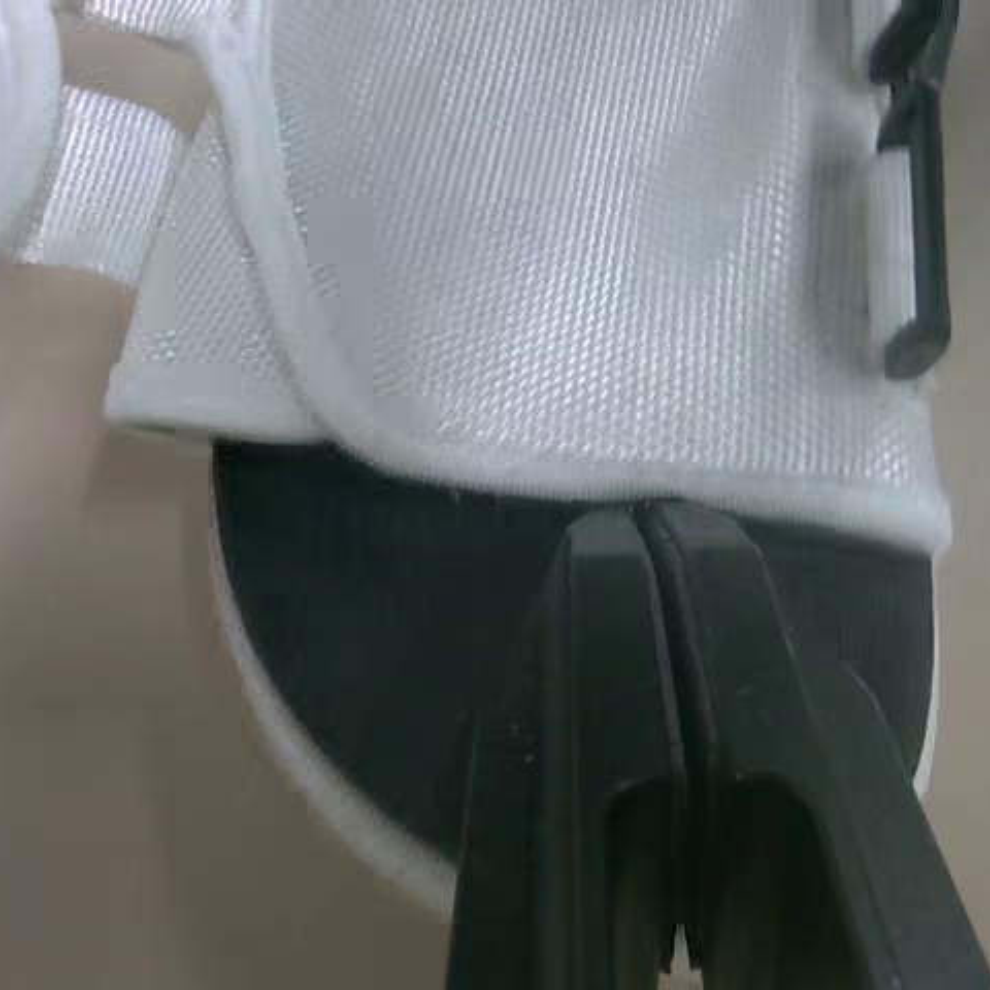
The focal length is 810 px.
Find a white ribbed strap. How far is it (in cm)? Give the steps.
Pixel: (97, 217)
Opposite edges: (79, 268), (129, 102)
Size in pixels = √((129 − 79)² + (268 − 102)²) = 173 px
Actual size ≈ 2.4 cm
Depth = focal length × actual size ÷ size in pixels = 810 × 2.4 ÷ 173 = 11.2 cm
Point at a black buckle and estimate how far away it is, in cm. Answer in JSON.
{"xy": [912, 50], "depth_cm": 10.8}
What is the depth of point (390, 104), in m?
0.12
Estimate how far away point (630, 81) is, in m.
0.12
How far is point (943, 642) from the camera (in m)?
0.12
